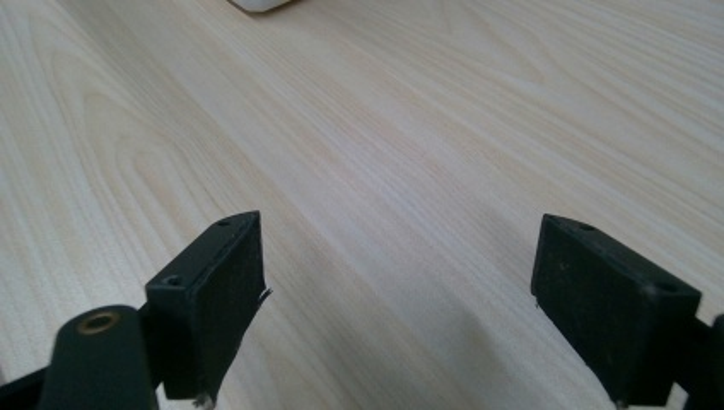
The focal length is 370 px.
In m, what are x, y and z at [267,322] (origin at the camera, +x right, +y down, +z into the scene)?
(-0.032, 0.040, 0.126)

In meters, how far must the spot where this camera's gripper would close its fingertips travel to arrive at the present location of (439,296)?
0.036

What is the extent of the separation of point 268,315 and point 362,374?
0.037 m

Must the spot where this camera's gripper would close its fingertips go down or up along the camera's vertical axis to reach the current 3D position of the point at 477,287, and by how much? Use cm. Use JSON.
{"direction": "down", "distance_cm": 2.3}

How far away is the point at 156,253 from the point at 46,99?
0.111 meters

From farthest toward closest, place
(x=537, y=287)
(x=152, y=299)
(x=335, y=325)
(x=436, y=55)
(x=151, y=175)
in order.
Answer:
(x=436, y=55) → (x=151, y=175) → (x=335, y=325) → (x=537, y=287) → (x=152, y=299)

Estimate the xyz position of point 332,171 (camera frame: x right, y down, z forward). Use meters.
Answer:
(-0.012, -0.014, 0.156)

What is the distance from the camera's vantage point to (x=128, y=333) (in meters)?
0.057

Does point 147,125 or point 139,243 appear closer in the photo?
point 139,243

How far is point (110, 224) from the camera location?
0.146 metres

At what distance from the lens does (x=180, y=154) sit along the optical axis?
0.162m

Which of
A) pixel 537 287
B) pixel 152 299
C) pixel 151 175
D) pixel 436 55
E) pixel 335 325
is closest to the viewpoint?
pixel 152 299

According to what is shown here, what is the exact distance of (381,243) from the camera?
5.50 inches

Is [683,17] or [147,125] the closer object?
[147,125]

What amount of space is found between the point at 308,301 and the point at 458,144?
9.1cm

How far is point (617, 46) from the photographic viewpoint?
191 mm

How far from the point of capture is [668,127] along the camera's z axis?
0.164 metres

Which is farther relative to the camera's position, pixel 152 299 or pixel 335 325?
pixel 335 325

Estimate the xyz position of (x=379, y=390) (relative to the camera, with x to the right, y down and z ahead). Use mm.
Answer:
(6, 58, 115)

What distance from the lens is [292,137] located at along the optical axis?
0.166m

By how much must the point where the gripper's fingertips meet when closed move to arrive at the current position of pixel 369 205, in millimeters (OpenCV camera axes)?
(-6, -6, 35)

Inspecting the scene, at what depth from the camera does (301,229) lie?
14.3cm

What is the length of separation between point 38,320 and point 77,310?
0.043 feet

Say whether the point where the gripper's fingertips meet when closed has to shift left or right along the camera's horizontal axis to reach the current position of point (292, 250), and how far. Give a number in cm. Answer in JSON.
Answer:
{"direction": "left", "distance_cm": 3.5}

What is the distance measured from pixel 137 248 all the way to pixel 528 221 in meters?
0.150

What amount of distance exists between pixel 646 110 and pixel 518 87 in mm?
58

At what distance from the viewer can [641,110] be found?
6.66 inches
